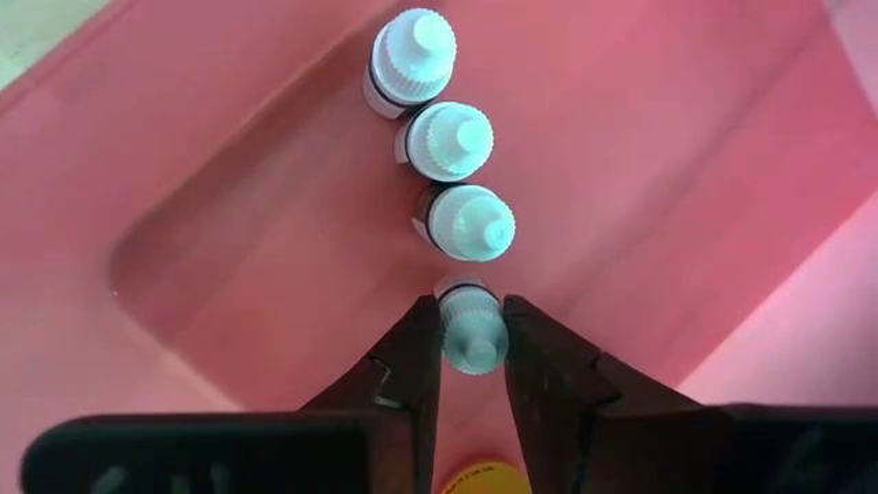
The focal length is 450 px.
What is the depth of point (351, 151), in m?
0.13
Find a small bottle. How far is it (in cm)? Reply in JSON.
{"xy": [471, 334], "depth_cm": 9.5}
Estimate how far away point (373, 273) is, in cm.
13.6
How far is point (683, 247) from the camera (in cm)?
15.9
